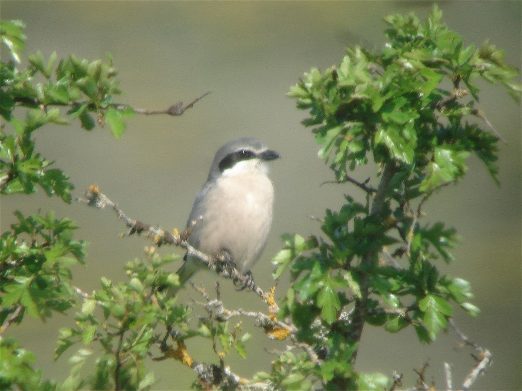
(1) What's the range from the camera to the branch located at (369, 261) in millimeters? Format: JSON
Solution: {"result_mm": 758}
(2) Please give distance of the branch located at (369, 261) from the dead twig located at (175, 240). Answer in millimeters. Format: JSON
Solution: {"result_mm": 184}
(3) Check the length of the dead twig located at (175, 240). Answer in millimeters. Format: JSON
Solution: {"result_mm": 200}
